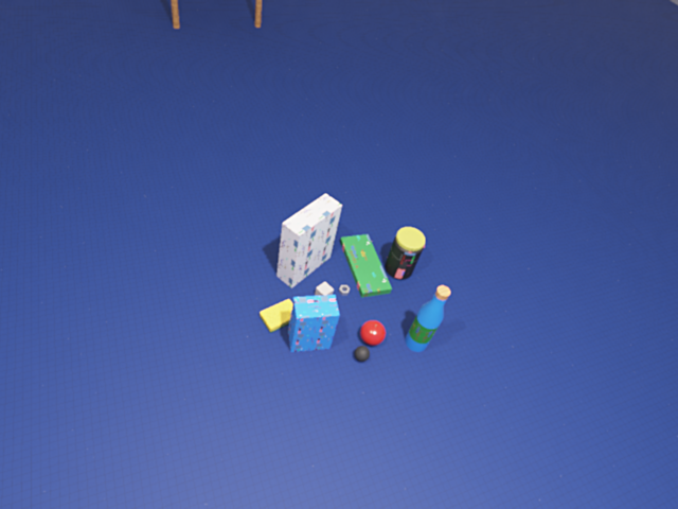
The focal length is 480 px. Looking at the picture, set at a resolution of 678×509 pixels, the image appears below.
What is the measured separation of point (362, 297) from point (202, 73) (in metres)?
1.233

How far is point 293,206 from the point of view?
5.117 feet

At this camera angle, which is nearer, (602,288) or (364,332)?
(364,332)

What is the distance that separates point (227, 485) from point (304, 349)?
0.356 m

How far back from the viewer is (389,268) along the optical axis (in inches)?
55.70

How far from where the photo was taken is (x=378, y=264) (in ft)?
4.674

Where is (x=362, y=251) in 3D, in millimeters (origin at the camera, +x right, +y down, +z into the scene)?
(72, -8, 1447)

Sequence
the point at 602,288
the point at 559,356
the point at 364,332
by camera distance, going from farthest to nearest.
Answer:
the point at 602,288
the point at 559,356
the point at 364,332

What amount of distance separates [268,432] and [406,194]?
947 millimetres

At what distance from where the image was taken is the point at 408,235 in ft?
4.427

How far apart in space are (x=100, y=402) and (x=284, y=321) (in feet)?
1.486

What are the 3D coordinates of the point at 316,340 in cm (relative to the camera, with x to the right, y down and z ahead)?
(-5.6, 21.4, 119.5)

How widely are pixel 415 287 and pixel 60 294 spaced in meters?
0.951

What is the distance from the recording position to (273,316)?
4.089 ft

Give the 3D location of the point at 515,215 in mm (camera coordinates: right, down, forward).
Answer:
(624, -137, 1711)

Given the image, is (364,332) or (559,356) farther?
(559,356)

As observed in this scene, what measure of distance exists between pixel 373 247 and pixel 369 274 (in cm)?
10.7

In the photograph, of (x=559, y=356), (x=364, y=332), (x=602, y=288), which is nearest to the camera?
(x=364, y=332)

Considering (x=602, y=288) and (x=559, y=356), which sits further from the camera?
(x=602, y=288)

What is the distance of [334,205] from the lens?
4.184 ft

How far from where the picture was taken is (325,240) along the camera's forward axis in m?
1.335

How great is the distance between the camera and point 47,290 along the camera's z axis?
121.6 centimetres

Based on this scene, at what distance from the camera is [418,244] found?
4.378ft
